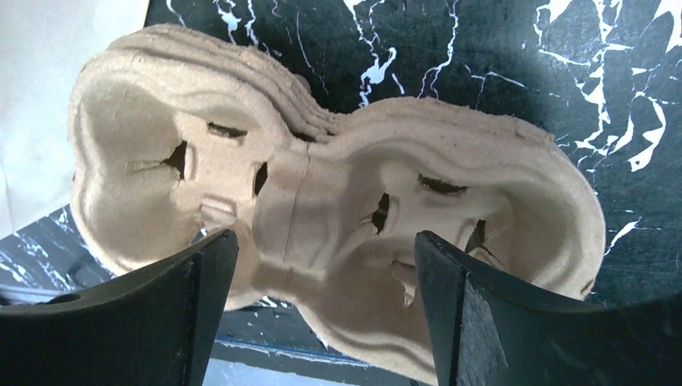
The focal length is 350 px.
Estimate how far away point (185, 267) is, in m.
0.101
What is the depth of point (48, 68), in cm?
17.1
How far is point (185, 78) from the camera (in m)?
0.128
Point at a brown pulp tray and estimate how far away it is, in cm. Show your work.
Location: (322, 202)
Edge pixels: (71, 141), (591, 283)
Span in the image = √((591 - 71)² + (283 - 141)²) = 539 px
True span ≈ 21.0 cm
Distance from the camera = focal length · true span / span in the image = 350 · 21.0 / 539 = 13.6 cm
